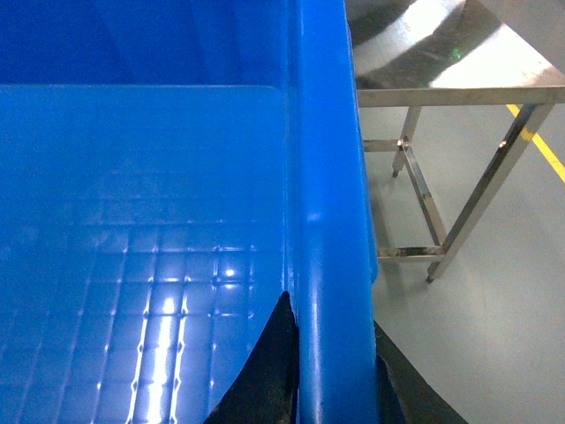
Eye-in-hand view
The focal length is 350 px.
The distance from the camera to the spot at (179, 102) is 0.292 metres.
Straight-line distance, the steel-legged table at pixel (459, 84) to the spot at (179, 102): 0.582 metres.
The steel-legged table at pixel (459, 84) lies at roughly 0.668 metres from the camera.
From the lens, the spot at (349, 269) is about 0.077 metres away.
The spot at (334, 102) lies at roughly 0.090 metres from the camera.
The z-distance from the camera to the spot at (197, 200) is 0.258 metres.
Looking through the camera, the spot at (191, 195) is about 0.259 metres away.
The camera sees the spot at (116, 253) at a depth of 0.242 metres.
